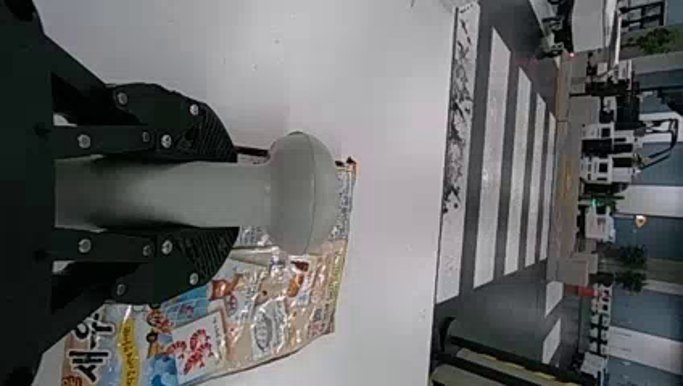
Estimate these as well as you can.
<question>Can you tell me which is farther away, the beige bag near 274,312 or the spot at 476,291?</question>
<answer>The spot at 476,291</answer>
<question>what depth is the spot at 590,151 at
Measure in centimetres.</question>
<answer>Approximately 777.8 centimetres</answer>
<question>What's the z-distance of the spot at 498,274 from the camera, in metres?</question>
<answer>Approximately 3.510 metres</answer>
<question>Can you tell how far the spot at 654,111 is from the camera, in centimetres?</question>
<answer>Approximately 1000.1 centimetres</answer>
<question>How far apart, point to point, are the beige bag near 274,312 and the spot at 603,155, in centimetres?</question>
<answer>Approximately 940.5 centimetres</answer>
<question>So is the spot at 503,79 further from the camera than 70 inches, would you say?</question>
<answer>Yes</answer>
